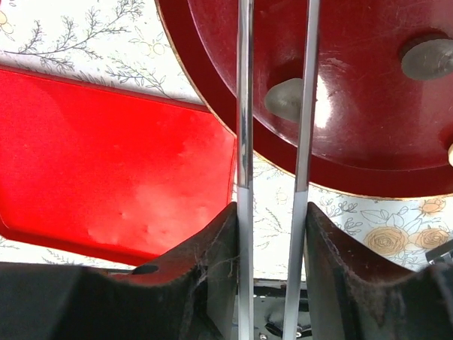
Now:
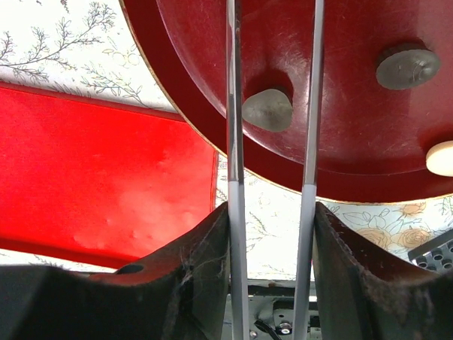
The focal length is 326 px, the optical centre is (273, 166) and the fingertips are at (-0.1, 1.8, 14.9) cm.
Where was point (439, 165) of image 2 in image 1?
out of view
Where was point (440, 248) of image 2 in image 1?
out of view
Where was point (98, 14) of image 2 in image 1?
[126, 3]
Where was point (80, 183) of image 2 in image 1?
[97, 175]
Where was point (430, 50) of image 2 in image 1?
out of view
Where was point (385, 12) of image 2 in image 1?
[410, 3]
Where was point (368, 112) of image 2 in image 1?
[390, 105]
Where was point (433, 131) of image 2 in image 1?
out of view
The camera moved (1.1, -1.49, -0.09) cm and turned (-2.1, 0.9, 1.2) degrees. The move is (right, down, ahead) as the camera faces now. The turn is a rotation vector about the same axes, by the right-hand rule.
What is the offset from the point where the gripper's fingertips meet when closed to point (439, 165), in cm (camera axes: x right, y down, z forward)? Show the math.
Same point in image 1: out of view, so can't triangulate
Depth ≈ 22.8 cm
Right of the camera = (x − centre x) × depth / focal length = (439 − 273) × 22.8 / 326 = 11.6 cm
Down from the camera = (y − centre y) × depth / focal length = (165 − 166) × 22.8 / 326 = -0.1 cm
From the fingertips = (right, down, depth) − fingertips = (11.6, -0.1, 22.8) − (-0.1, 1.8, 14.9) = (11.7, -1.9, 7.9) cm
Is that point where the fingertips would close? no
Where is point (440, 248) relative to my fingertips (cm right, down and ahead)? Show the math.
Same point in image 1: out of view, so can't triangulate
Depth ≈ 29.1 cm
Right of the camera = (x − centre x) × depth / focal length = (440 − 273) × 29.1 / 326 = 14.9 cm
Down from the camera = (y − centre y) × depth / focal length = (248 − 166) × 29.1 / 326 = 7.3 cm
From the fingertips = (right, down, depth) − fingertips = (14.9, 7.3, 29.1) − (-0.1, 1.8, 14.9) = (15.0, 5.5, 14.2) cm
Is that point where the fingertips would close? no
